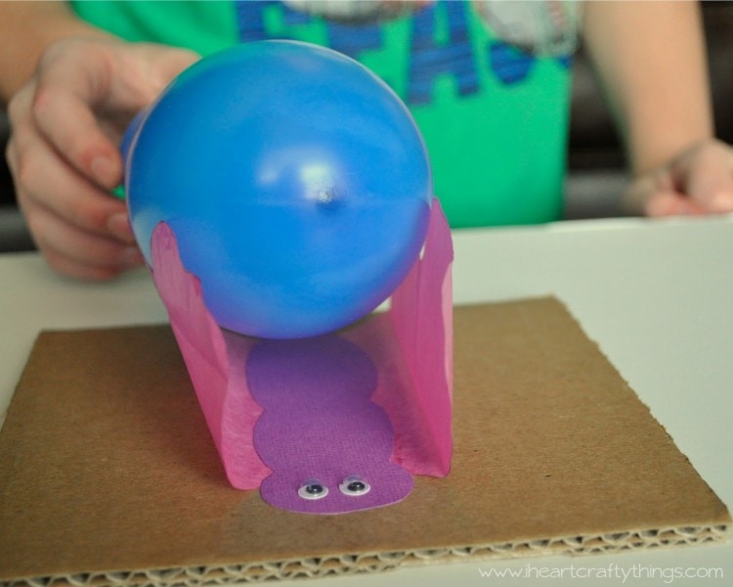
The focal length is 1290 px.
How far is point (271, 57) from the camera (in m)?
0.503
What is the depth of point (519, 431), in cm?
50.3
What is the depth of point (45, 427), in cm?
51.4
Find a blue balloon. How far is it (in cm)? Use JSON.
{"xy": [283, 185], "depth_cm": 48.1}
